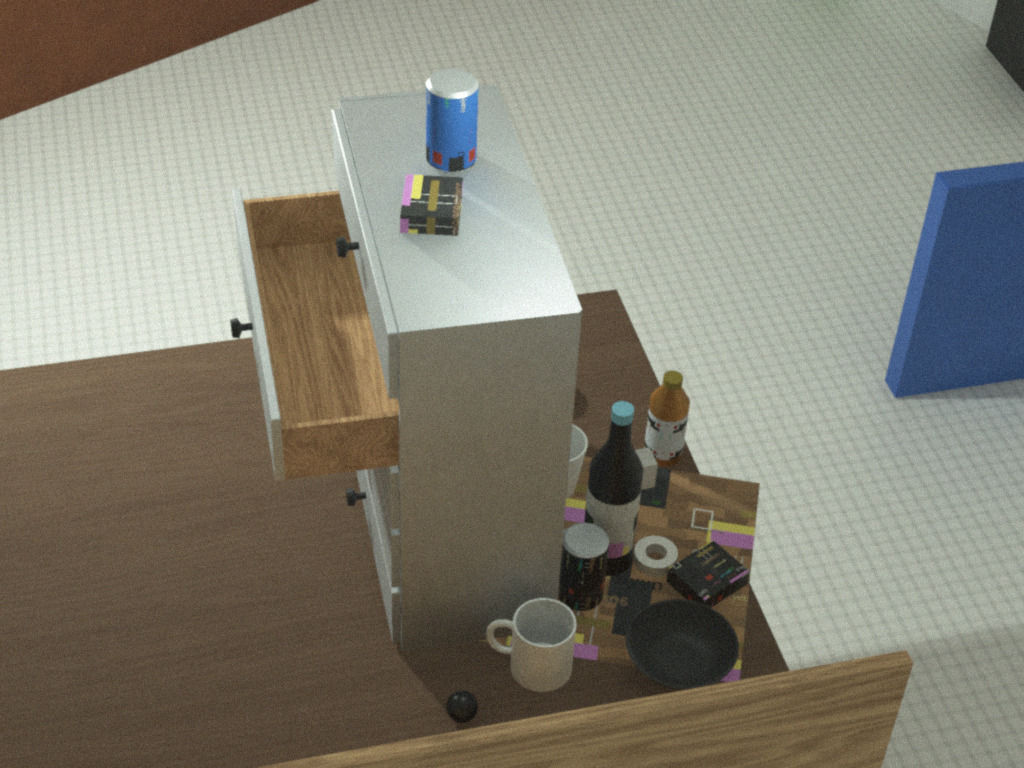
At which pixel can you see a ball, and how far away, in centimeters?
[462, 706], 231.8 centimeters

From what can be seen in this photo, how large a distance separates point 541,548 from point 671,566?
265 mm

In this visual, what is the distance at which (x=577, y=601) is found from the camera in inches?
97.52

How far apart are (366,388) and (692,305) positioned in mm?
1798

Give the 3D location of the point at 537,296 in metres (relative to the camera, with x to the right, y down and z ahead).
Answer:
(0.031, -0.105, 2.090)

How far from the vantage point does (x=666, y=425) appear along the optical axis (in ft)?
8.719

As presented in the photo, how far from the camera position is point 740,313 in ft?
13.009

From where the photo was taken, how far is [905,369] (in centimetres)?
371.5

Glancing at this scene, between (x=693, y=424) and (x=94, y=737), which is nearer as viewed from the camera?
(x=94, y=737)

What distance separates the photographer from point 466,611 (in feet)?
7.875

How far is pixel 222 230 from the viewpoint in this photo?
4118 mm

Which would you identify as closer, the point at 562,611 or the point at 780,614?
the point at 562,611

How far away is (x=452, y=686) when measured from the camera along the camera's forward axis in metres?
2.389

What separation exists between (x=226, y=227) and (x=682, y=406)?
1799 mm

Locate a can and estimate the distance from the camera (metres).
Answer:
(451, 120), 2.207 metres

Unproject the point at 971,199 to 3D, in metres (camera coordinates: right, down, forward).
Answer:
(0.903, -0.362, 3.426)

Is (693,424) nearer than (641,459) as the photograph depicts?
No

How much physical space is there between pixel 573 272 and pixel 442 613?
69.75 inches

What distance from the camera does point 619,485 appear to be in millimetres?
2420
